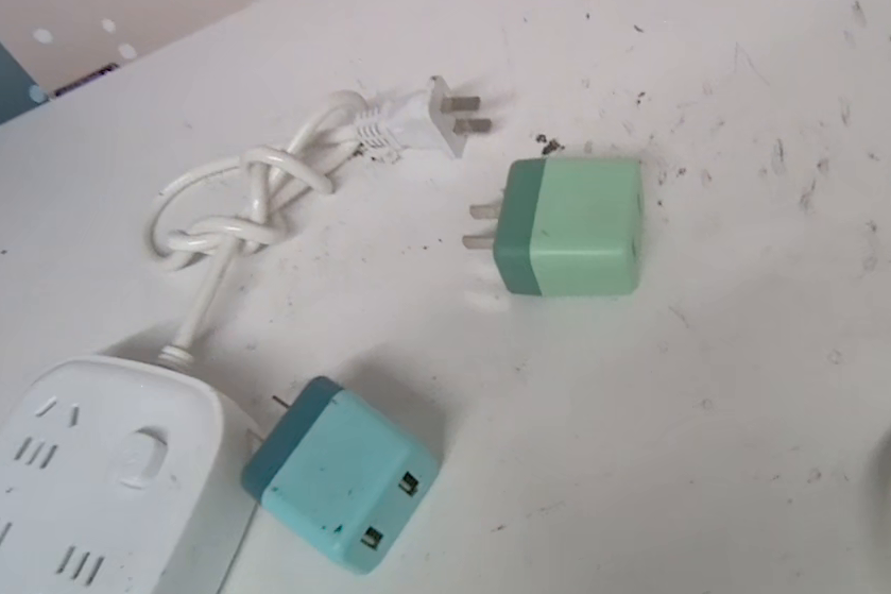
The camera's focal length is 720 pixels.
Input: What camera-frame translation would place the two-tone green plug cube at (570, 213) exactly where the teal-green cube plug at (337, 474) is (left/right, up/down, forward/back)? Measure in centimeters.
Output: 7.0 cm to the left; 7.5 cm down; 2.5 cm back
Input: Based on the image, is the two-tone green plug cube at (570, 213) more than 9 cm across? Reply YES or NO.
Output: NO
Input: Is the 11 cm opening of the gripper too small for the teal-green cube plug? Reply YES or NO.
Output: NO
